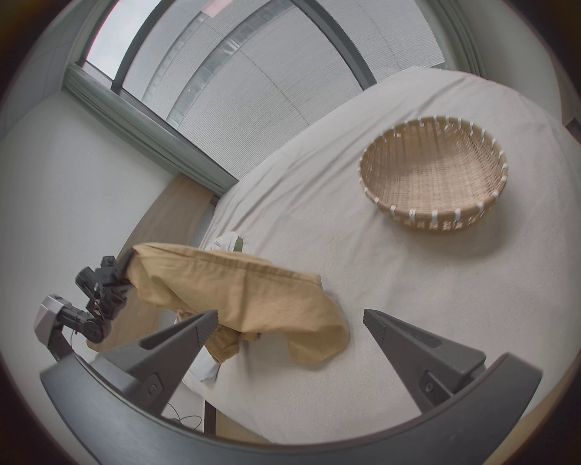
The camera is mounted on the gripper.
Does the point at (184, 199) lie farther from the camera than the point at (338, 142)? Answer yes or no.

Yes

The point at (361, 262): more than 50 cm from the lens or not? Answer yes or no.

No

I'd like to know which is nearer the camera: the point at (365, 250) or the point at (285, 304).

point at (285, 304)

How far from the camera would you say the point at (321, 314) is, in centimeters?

21.5

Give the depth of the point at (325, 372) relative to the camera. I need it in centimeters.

21.0

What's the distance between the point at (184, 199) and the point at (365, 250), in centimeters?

140.3

